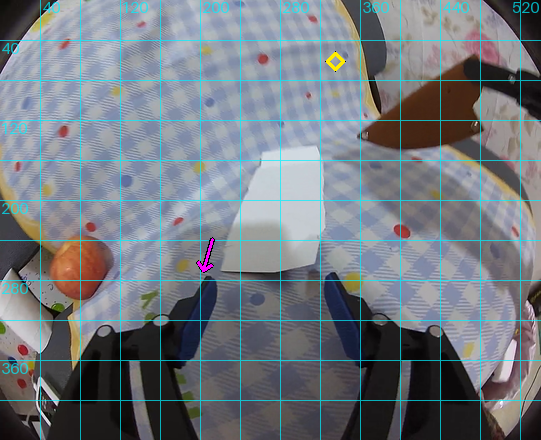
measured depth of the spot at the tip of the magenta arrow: 15.1 cm.
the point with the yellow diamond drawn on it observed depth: 24.2 cm.
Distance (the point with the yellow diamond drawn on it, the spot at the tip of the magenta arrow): 34.8 cm.
